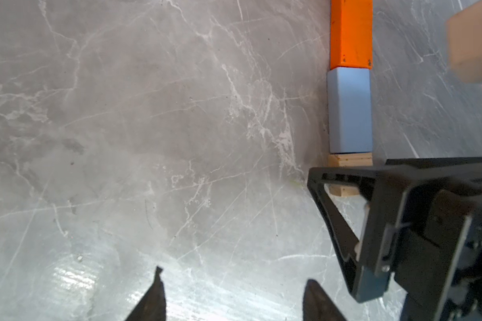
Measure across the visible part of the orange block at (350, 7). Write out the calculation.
Physical span: about 3.2 cm
Opposite edges: (331, 7), (372, 7)
Apparent span = 372 - 331 = 41 px
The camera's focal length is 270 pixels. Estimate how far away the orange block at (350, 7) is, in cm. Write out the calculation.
Depth = focal length * physical span / apparent span = 270 * 3.2 / 41 = 21.1 cm
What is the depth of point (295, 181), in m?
0.201
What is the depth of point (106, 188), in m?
0.167
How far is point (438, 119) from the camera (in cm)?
24.2
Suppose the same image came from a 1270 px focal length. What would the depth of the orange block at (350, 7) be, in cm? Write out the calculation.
Depth = focal length * physical span / apparent span = 1270 * 3.2 / 41 = 99.1 cm
